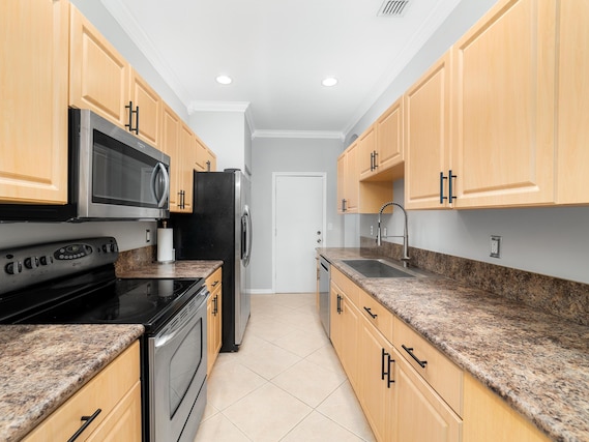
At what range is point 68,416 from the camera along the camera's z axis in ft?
2.20

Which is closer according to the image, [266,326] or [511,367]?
[511,367]

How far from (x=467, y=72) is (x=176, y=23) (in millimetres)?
2063

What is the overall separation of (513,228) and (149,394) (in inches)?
69.4

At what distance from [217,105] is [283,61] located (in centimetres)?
124

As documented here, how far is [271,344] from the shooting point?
9.27 feet

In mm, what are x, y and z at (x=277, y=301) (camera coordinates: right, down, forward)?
(-256, 1217, 4221)

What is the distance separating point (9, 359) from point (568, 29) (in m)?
1.78

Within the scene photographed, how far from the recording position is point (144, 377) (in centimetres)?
105

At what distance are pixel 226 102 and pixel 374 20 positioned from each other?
203 centimetres

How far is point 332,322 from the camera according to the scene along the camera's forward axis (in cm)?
264

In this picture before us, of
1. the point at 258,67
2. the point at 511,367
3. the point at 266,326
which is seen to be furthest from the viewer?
the point at 266,326

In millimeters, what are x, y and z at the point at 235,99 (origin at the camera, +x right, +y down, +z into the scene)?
(-734, -1495, 3447)

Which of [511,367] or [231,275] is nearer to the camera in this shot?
[511,367]

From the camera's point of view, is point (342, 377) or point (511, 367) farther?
point (342, 377)

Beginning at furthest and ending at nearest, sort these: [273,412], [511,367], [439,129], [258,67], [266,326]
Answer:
[266,326]
[258,67]
[273,412]
[439,129]
[511,367]

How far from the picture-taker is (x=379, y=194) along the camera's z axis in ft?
9.62

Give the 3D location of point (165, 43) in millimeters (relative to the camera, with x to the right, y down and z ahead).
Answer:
(-1103, -1504, 2357)

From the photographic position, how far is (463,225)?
1757mm

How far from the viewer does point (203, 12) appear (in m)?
2.01

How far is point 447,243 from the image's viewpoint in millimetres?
1912

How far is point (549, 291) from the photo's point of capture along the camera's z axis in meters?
1.18

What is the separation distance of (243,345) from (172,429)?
63.5 inches
